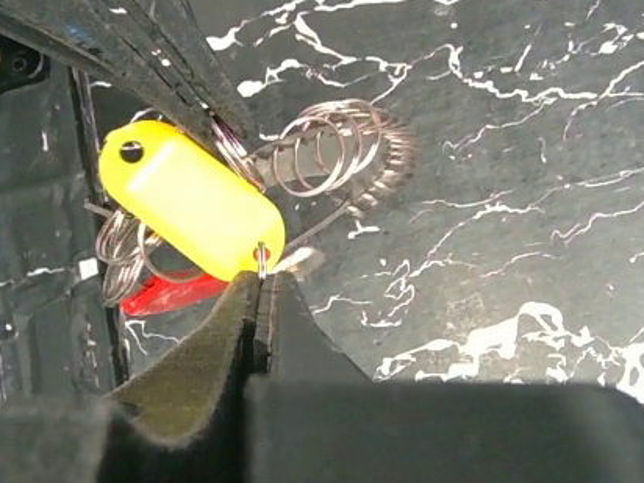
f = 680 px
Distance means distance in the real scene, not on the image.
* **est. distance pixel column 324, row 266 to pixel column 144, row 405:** 27.6cm
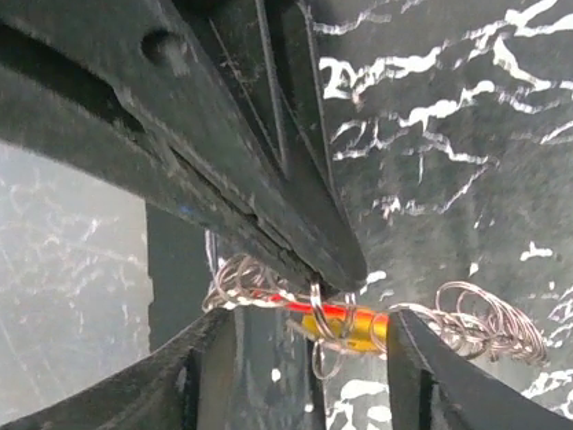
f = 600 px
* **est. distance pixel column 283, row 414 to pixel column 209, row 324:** 25.8cm
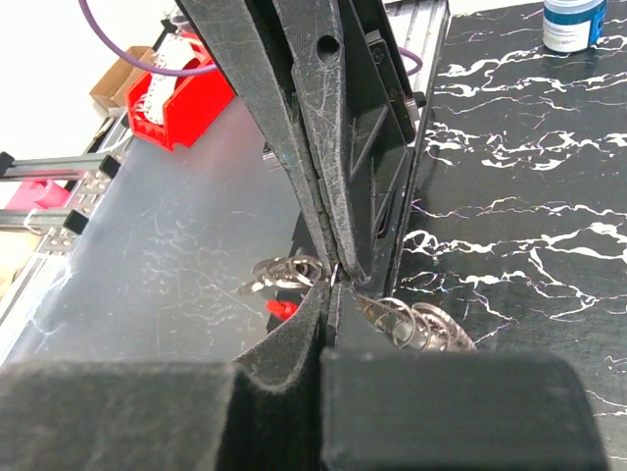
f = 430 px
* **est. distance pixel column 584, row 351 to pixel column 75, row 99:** 255.1cm
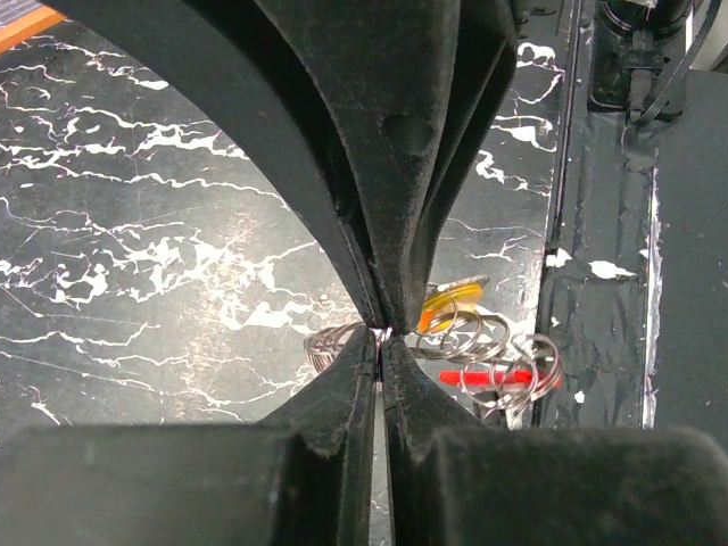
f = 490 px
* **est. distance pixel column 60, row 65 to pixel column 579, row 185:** 45.7cm
